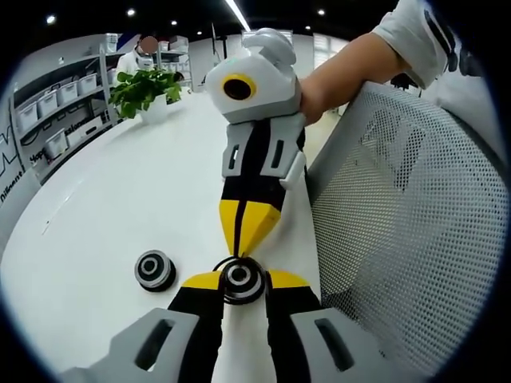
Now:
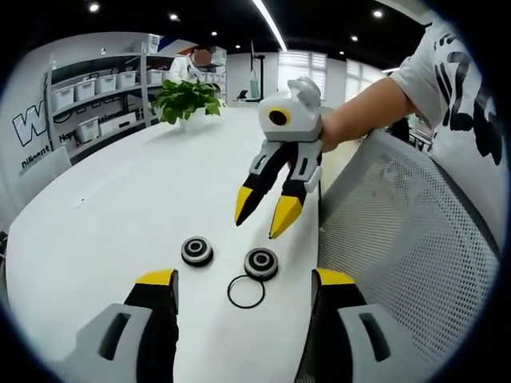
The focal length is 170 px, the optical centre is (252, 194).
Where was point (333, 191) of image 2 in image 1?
[321, 164]
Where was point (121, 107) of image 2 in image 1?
[86, 113]
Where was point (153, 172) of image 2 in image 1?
[111, 175]
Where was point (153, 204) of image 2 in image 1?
[109, 214]
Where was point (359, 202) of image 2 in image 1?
[360, 174]
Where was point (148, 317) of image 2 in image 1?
on the gripper
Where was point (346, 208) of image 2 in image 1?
[342, 183]
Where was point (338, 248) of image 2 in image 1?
[341, 237]
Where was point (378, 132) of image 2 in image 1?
[370, 84]
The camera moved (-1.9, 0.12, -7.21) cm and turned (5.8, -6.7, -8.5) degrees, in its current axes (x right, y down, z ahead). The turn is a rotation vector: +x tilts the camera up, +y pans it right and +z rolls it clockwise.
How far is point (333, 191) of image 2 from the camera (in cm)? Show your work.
In image 1: (321, 164)
Lens distortion: too large to triangulate
Depth by eye: about 31.5 cm
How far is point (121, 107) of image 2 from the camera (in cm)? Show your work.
In image 1: (86, 113)
Lens distortion: too large to triangulate
Depth by eye: about 183.7 cm
